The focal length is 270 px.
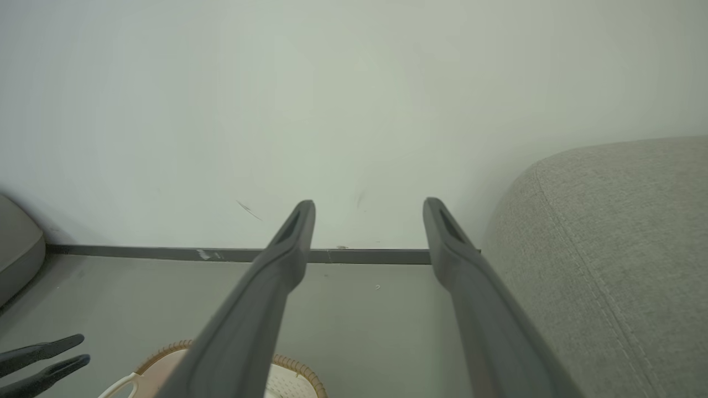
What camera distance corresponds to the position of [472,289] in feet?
0.229

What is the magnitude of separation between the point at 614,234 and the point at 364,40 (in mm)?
325

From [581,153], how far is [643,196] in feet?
0.284

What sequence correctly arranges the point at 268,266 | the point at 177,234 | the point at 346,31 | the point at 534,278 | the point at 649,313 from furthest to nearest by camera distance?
the point at 177,234 → the point at 346,31 → the point at 534,278 → the point at 649,313 → the point at 268,266

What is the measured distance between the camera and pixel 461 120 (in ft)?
1.287

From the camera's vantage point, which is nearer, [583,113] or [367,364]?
[583,113]

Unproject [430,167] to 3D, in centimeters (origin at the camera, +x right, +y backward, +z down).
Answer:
(12.5, -45.2, -4.6)

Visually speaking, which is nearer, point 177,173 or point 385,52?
point 385,52

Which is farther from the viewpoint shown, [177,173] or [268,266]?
[177,173]

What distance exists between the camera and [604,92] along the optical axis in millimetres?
336

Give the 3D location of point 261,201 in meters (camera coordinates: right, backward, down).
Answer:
(-0.189, -0.570, 0.012)

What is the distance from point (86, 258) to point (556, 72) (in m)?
1.260

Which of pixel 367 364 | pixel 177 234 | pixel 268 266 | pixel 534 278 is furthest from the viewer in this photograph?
pixel 177 234

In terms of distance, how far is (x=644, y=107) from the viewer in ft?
1.104

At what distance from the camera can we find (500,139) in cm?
40.0

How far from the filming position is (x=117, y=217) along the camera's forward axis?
0.705m

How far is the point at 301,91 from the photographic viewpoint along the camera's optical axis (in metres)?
0.408

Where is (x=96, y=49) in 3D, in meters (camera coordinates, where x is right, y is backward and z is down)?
(-0.410, -0.422, -0.233)

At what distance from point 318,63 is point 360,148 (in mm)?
141

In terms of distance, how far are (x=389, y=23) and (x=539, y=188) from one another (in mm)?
253

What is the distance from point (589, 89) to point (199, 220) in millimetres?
755

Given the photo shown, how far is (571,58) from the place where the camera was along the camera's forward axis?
0.320 m

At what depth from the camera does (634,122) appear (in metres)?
0.350
